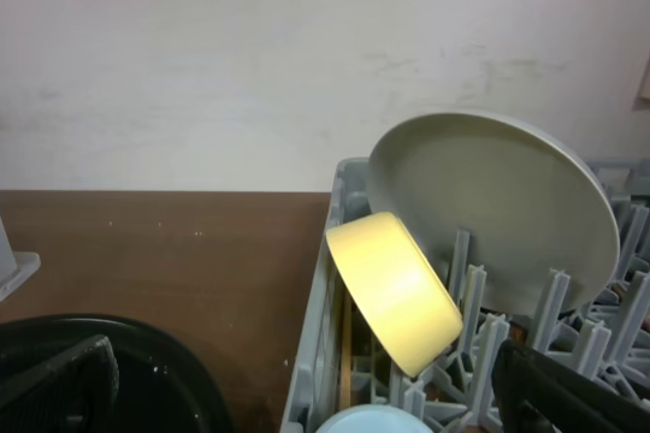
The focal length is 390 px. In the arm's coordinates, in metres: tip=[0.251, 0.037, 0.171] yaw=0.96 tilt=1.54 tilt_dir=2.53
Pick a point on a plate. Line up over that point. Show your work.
Plate: pixel (494, 206)
Where the gripper would land: below the picture
Error right in the picture ≈ 0.141 m
Error up in the picture ≈ 0.195 m
Picture right, in the arm's axes = (cos(yaw), sin(yaw)) = (cos(0.96), sin(0.96)) = (0.574, 0.819)
Picture up, in the arm's axes = (-sin(yaw), cos(yaw)) = (-0.819, 0.574)
Move = error right * picture right + error up * picture up = 0.141 * (0.574, 0.819) + 0.195 * (-0.819, 0.574) = (-0.079, 0.227) m
Goal = tip + move = (0.251, 0.037) + (-0.079, 0.227) = (0.172, 0.264) m
Distance to move = sqrt((-0.079)^2 + 0.227^2) = 0.240 m
Lined up already (within 0.02 m)? 0.240 >= 0.02, so no
